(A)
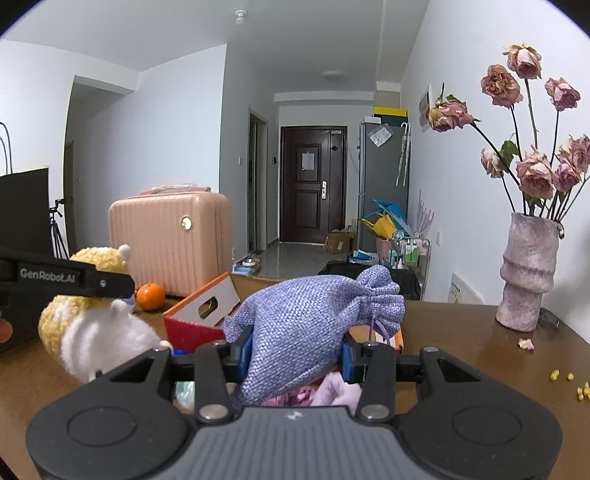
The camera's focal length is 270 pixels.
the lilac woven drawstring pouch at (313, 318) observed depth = 0.12 metres
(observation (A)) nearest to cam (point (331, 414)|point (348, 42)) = point (331, 414)
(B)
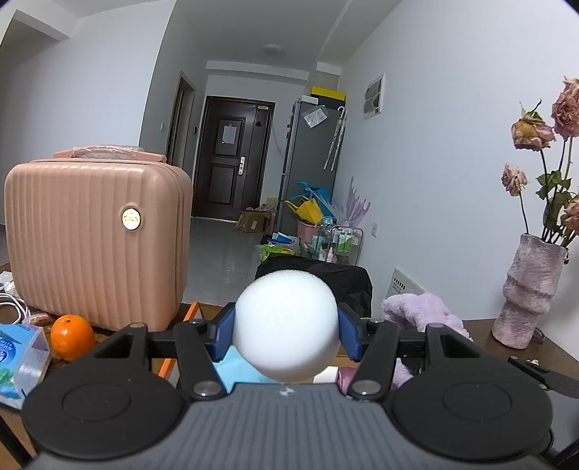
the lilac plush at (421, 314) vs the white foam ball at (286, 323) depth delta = 0.06 metres
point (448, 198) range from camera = 1.05 metres
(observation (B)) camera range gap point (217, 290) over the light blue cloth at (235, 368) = 2.03 metres
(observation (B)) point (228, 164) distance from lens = 4.42 metres
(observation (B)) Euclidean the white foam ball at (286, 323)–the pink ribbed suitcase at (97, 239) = 0.28 metres
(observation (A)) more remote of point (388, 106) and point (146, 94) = point (388, 106)
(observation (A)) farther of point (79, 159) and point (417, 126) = point (79, 159)
